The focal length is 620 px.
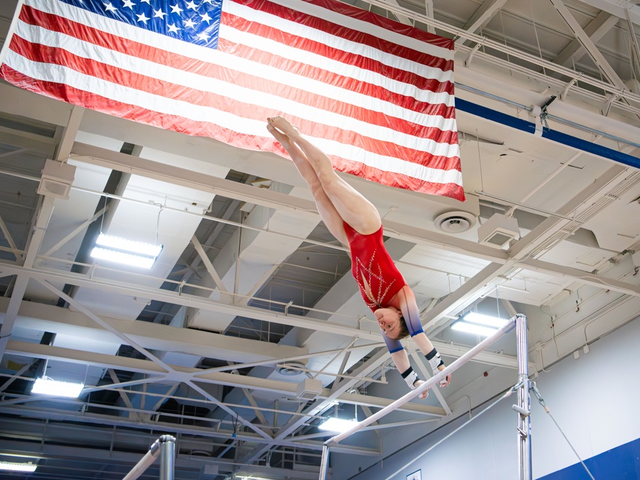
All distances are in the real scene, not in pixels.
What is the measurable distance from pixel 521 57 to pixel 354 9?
90.9 inches

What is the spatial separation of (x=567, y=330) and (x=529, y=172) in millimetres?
3924

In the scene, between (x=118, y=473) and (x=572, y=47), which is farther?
(x=118, y=473)

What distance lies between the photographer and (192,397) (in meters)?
18.7

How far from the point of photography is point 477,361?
14.4 m

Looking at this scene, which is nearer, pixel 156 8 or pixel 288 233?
pixel 156 8

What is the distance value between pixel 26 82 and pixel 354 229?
11.0 ft

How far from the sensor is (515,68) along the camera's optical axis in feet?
27.7

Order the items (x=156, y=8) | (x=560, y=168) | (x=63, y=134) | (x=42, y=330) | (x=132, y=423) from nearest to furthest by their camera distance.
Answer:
1. (x=156, y=8)
2. (x=63, y=134)
3. (x=560, y=168)
4. (x=42, y=330)
5. (x=132, y=423)

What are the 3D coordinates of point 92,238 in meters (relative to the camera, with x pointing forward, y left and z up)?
(12.41, 4.54, 0.02)

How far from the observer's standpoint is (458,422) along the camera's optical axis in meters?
14.9

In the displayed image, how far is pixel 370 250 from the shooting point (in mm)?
5953

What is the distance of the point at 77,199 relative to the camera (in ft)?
32.3

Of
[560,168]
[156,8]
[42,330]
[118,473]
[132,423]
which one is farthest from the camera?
[118,473]

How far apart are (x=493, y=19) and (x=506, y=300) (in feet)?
20.9

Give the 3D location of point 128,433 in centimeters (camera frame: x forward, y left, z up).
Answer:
(1866, 572, -579)

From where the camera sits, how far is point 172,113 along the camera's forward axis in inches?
250

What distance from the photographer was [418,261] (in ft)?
39.5

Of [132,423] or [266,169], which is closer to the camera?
[266,169]

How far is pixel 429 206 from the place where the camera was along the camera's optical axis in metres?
10.2

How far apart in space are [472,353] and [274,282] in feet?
31.6

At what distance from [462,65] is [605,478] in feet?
24.5

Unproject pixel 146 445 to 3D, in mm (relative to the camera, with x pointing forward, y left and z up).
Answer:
(19023, 5304, -6279)
